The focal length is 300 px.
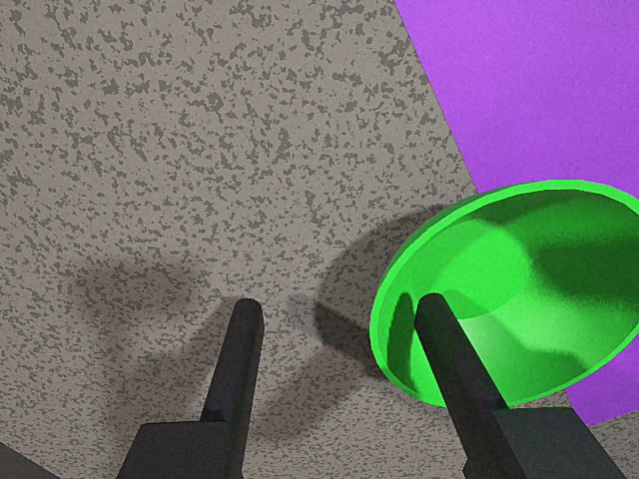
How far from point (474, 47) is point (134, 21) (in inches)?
4.59

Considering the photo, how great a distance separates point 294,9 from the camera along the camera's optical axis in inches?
3.90

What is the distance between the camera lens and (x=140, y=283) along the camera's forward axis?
14.7cm

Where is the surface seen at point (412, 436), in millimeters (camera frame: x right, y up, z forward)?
(66, -139, 210)

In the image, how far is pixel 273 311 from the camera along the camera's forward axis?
157mm

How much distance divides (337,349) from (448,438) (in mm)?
121

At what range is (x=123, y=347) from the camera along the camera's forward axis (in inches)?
6.51

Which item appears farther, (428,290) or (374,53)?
(428,290)

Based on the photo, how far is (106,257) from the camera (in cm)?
14.0

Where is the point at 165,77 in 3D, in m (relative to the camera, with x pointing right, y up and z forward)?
(-0.055, 0.058, 0.107)

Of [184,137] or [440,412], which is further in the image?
[440,412]

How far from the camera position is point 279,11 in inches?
3.91

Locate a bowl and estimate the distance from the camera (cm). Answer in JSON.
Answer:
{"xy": [517, 286], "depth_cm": 14.8}

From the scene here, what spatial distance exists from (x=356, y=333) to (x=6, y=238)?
0.17m

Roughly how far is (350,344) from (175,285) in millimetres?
99

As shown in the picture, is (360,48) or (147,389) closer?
(360,48)

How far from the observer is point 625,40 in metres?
0.10

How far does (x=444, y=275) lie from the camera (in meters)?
0.14
